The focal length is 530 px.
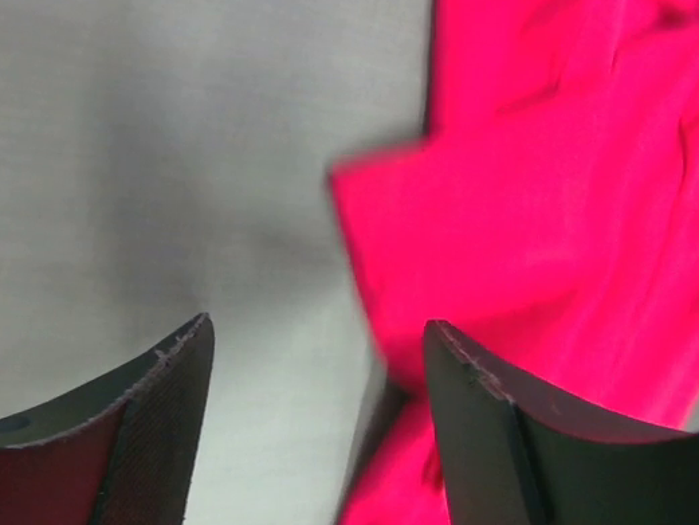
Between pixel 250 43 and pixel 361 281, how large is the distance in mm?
81

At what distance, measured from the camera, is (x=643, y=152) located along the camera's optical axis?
0.226 metres

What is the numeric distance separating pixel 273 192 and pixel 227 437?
80 mm

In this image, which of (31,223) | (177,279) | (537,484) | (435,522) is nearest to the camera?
(537,484)

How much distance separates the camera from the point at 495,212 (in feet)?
0.639

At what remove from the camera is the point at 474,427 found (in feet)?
0.340

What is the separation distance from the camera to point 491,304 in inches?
8.11

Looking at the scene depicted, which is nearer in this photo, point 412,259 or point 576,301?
point 412,259

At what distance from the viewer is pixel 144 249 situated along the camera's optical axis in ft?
0.467

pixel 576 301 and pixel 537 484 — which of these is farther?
pixel 576 301

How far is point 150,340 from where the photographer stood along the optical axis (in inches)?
5.87

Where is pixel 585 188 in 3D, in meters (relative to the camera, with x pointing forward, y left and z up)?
(0.214, -0.095, 0.030)

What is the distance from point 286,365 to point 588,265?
0.440 feet

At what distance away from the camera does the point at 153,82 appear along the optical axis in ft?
0.439

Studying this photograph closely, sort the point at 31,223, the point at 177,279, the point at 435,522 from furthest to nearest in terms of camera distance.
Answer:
the point at 435,522
the point at 177,279
the point at 31,223

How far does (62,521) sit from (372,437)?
145mm

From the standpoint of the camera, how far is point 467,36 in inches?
6.82

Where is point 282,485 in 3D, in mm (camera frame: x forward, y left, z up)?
(183, 23, -78)

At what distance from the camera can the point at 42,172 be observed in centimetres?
12.7

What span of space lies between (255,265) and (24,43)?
80mm

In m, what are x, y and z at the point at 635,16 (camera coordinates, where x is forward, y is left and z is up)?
(0.210, -0.113, 0.097)

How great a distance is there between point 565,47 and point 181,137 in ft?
0.464

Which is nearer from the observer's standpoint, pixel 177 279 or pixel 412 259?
pixel 177 279
